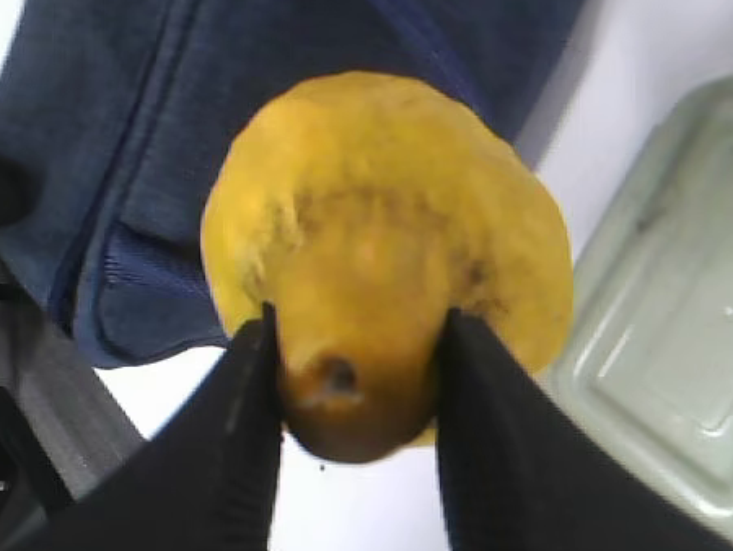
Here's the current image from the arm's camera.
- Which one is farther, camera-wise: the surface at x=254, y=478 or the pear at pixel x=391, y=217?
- The pear at pixel x=391, y=217.
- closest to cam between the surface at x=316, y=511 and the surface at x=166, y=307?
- The surface at x=166, y=307.
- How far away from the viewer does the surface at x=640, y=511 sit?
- Roughly 7.3 centimeters.
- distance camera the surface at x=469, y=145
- Roughly 13.3 centimeters.
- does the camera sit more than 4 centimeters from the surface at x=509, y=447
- Yes.
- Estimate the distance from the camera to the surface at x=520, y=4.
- Roughly 29.0 centimeters.
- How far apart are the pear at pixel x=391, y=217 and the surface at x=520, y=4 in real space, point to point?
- Roughly 20.1 centimeters.
